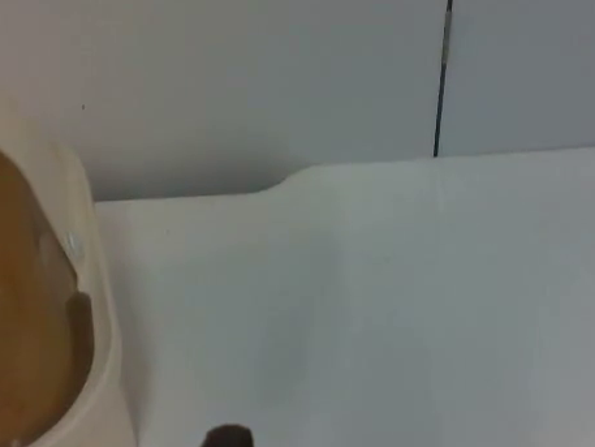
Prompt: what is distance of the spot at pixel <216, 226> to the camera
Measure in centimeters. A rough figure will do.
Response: ~66cm

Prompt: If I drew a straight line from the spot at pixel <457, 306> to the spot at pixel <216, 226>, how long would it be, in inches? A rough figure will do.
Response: ~8in

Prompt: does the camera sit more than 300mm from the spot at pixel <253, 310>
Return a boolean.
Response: true

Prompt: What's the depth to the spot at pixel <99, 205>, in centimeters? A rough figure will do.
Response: ~69cm

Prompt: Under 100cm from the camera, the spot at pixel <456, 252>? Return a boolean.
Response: true

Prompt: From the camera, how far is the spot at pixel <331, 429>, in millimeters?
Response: ~526mm

